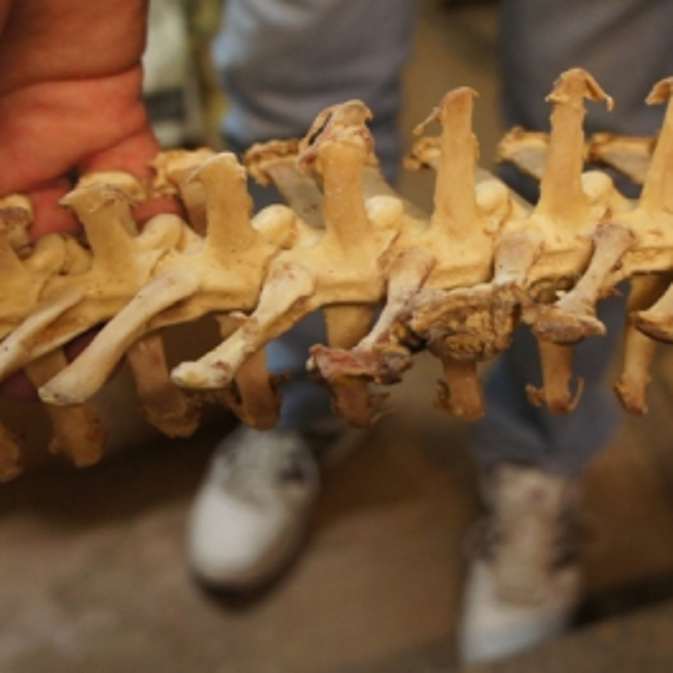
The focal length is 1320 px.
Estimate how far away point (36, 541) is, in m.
1.277
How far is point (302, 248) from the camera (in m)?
0.745
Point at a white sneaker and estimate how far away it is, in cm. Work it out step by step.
Pixel: (521, 567)
Opposite edges: (495, 658), (541, 472)
Span in pixels = √((541 - 495)² + (658 - 472)²) = 192 px
True span ≈ 18.0 cm
Distance = focal length × true span / span in pixels = 1320 × 18.0 / 192 = 123.8 cm
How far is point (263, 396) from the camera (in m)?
0.745
